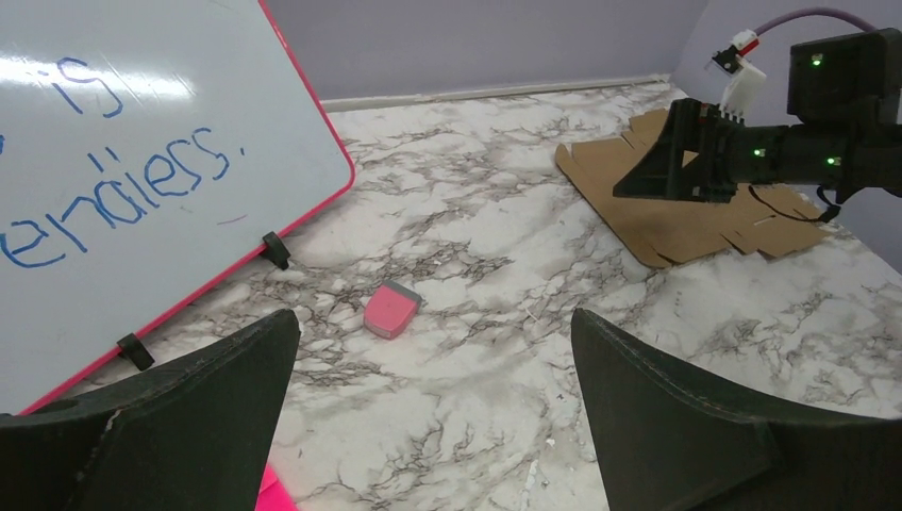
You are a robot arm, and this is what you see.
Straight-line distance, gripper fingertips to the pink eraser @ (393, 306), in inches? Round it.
12 in.
